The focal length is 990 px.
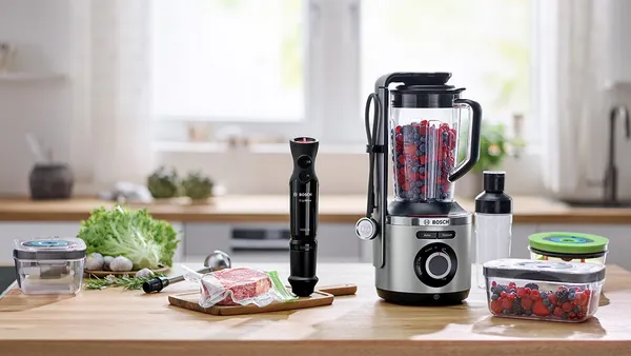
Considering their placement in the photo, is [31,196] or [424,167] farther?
[31,196]

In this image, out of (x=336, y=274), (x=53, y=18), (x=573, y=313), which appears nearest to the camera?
(x=573, y=313)

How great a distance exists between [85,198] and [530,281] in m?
2.86

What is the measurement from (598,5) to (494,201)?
2.40m

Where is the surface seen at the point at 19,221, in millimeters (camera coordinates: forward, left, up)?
(3840, 1144, -169)

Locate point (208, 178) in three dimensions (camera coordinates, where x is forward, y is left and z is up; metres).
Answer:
(4.03, 0.43, 0.00)

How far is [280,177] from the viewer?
4547mm

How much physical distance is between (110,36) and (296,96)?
0.89m

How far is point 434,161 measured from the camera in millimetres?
2074

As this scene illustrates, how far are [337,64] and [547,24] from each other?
0.96m

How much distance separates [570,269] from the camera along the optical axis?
189 cm

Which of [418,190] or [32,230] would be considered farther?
[32,230]

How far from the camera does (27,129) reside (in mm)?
4531

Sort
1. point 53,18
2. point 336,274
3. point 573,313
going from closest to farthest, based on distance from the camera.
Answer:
point 573,313, point 336,274, point 53,18

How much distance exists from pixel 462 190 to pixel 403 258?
2305 millimetres

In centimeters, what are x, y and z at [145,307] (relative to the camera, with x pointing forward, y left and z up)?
(200, 34, -26)

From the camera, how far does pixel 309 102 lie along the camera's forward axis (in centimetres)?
464

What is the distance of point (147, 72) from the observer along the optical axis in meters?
4.38

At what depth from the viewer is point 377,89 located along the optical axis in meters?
2.09

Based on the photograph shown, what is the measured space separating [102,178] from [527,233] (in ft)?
6.08

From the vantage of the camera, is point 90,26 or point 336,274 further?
point 90,26

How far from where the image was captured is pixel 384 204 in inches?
80.4

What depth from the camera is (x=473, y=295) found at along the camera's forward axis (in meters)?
2.15
